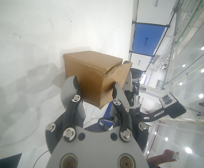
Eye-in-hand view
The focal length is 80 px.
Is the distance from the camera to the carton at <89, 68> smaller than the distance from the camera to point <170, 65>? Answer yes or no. yes
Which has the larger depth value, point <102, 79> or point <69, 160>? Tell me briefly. Point <102, 79> lies farther out.
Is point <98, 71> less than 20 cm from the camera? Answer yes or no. yes
